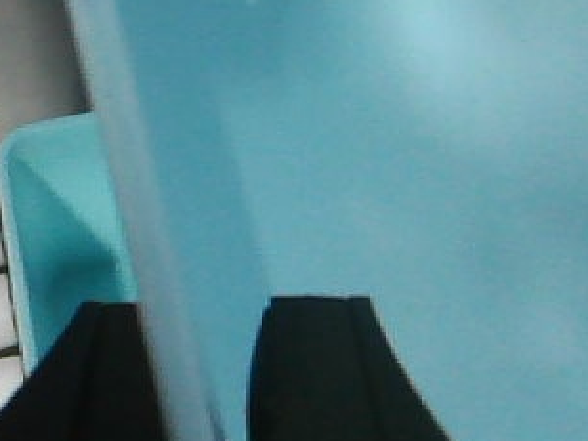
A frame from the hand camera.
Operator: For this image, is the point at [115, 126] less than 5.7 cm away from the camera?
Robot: no
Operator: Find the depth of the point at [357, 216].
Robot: 19.1 cm
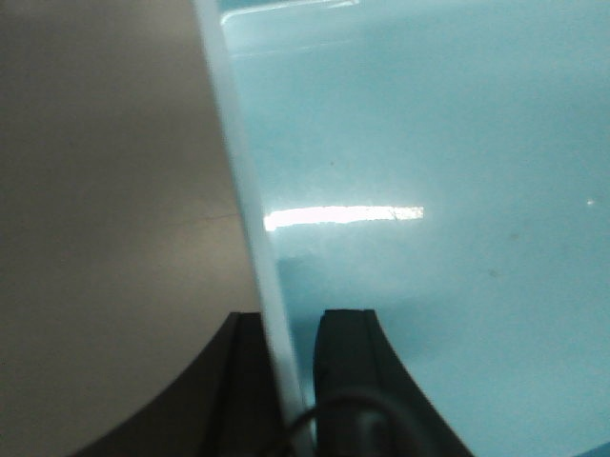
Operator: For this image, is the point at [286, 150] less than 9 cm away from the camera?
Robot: no
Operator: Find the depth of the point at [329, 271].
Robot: 15.6 cm
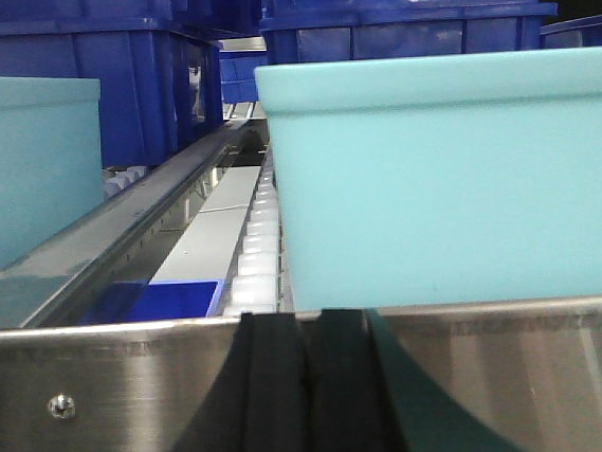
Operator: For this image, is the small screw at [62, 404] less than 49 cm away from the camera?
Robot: yes
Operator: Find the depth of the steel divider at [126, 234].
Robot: 34.5 cm
